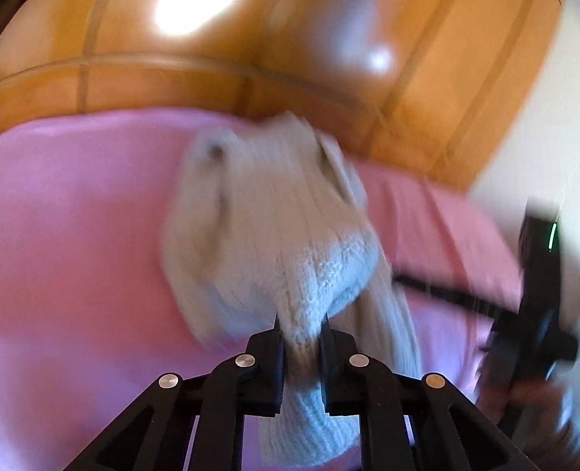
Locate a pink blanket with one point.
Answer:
(68,233)

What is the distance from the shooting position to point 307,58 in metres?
0.456

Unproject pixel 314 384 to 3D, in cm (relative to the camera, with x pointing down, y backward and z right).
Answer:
(6.4, -9.3, 1.0)

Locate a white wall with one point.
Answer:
[564,144]

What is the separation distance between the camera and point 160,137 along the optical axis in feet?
1.148

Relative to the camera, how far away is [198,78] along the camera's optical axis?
1.424ft

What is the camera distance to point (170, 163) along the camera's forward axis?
30.4 cm

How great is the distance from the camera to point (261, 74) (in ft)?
1.527

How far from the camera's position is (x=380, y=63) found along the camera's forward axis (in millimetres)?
481

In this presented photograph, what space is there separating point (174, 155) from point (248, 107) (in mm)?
272

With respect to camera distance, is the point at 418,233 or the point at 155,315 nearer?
the point at 155,315

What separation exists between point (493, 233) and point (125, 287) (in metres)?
1.014

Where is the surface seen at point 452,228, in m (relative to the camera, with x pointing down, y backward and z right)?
(-0.023, -0.531, 0.408)

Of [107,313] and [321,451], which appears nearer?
[321,451]

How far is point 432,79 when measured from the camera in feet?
1.705

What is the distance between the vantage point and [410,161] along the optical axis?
28.75 inches

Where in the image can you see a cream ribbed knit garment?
(270, 209)

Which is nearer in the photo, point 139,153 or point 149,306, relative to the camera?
point 149,306

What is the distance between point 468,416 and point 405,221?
0.437 metres

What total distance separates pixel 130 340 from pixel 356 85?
651 mm
